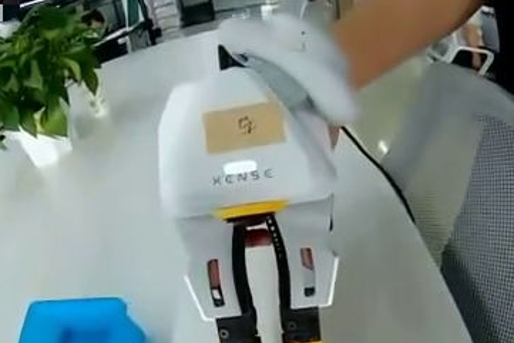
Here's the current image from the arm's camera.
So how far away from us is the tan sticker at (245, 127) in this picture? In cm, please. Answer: The depth is 9 centimeters.
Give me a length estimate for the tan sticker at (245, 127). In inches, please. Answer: My estimate is 1 inch.
